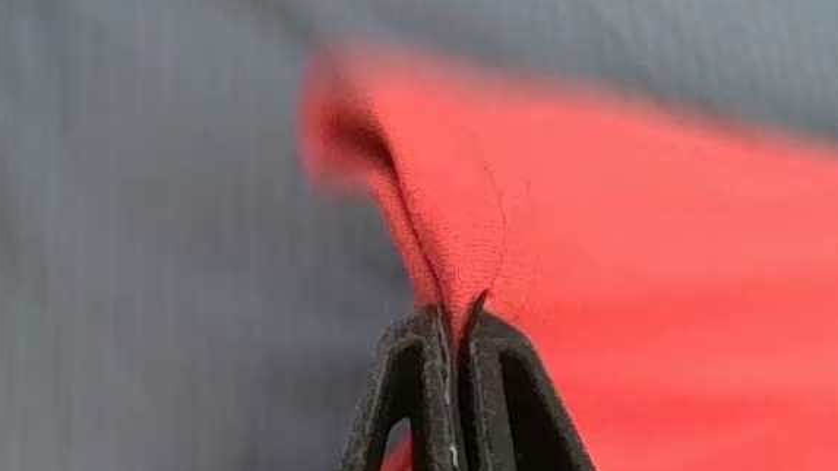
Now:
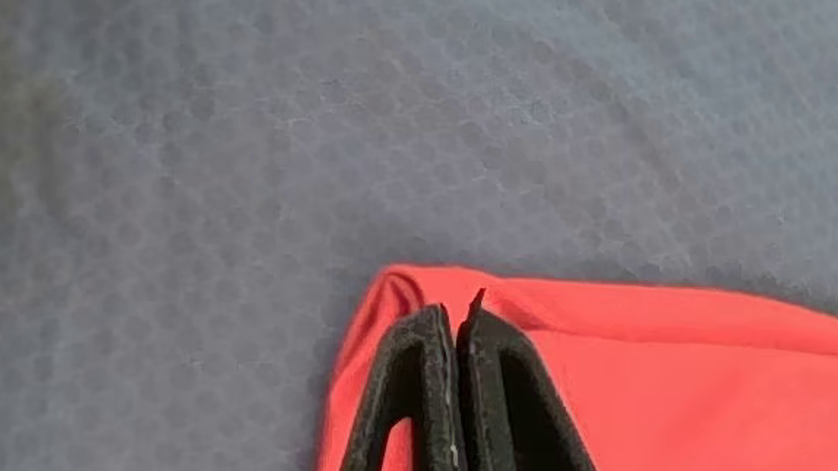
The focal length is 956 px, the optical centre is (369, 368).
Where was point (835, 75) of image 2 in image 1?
hidden
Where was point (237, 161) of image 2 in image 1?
out of view
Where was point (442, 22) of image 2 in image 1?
[286, 379]
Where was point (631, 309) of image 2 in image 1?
out of view
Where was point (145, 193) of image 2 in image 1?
out of view
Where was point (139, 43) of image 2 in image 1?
out of view
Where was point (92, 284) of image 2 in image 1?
out of view
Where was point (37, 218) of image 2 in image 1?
out of view
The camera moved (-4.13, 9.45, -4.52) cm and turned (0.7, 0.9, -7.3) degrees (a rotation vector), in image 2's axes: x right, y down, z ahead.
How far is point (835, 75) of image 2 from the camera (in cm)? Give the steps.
Match in image 1: hidden, so can't triangulate
Depth by eye ≈ 30.3 cm
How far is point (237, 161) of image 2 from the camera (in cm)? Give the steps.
Match in image 1: out of view, so can't triangulate
Depth by eye ≈ 23.3 cm
